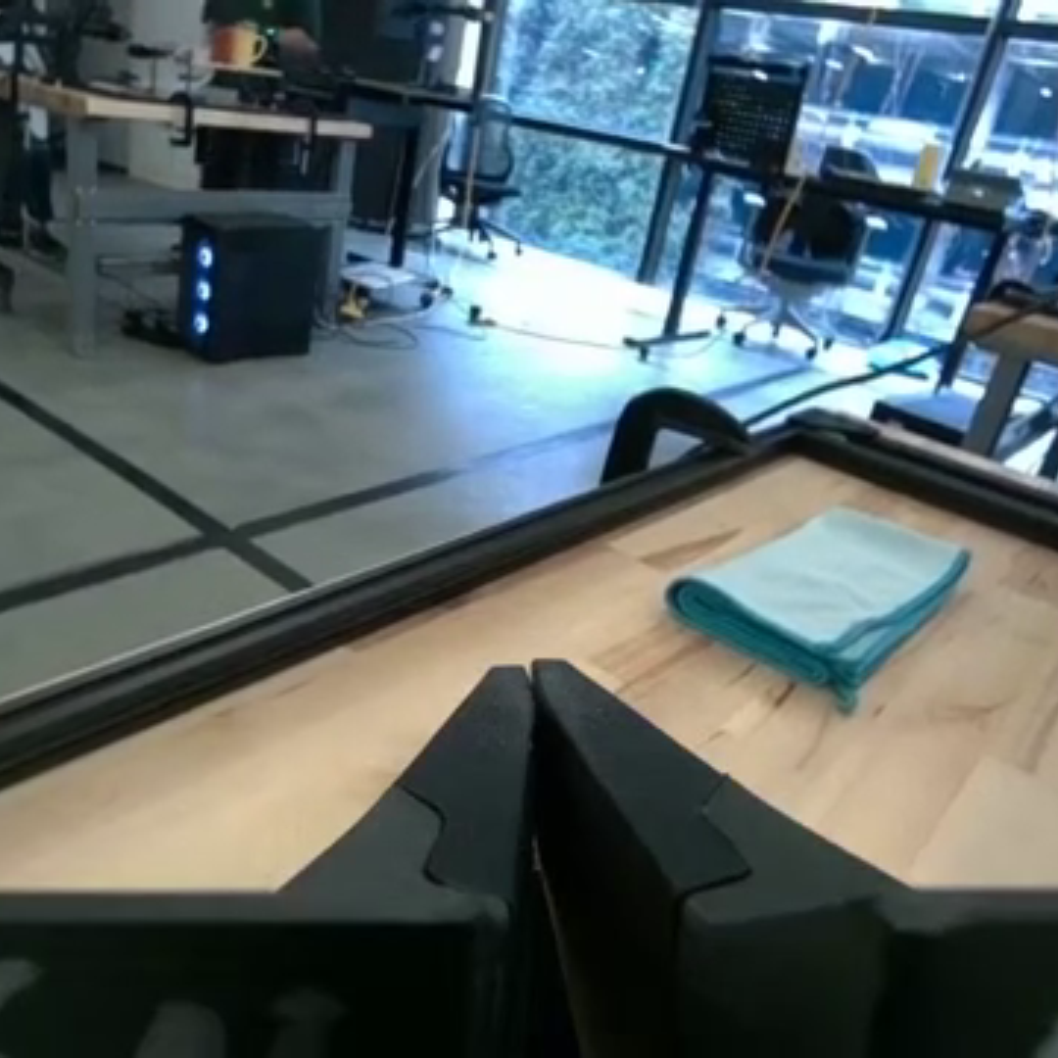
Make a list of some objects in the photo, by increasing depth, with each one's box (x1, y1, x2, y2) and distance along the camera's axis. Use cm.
1. teal folded cloth: [667, 508, 970, 714]; 49.8 cm
2. black clamp: [600, 388, 749, 485]; 72.0 cm
3. black computer tower: [176, 215, 326, 361]; 336.6 cm
4. office chair: [741, 188, 867, 359]; 403.7 cm
5. office chair: [441, 97, 523, 259]; 501.5 cm

